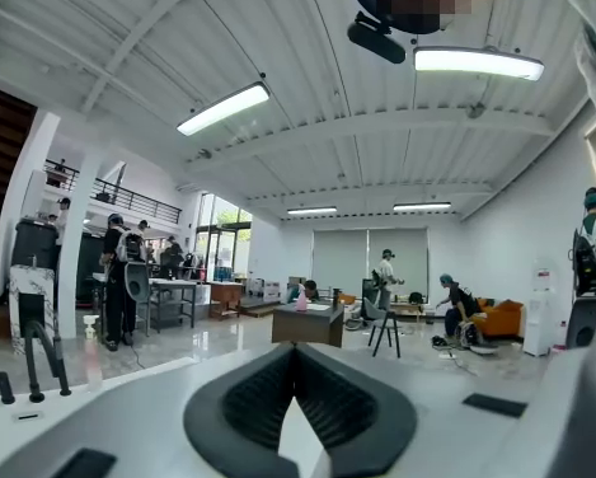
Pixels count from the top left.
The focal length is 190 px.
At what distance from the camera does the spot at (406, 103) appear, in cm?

183

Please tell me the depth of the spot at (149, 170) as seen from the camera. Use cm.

533

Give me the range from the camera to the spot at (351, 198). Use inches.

179

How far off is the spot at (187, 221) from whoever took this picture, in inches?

224

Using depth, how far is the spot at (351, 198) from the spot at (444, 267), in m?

3.19

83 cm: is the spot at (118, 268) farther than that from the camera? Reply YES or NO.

YES.

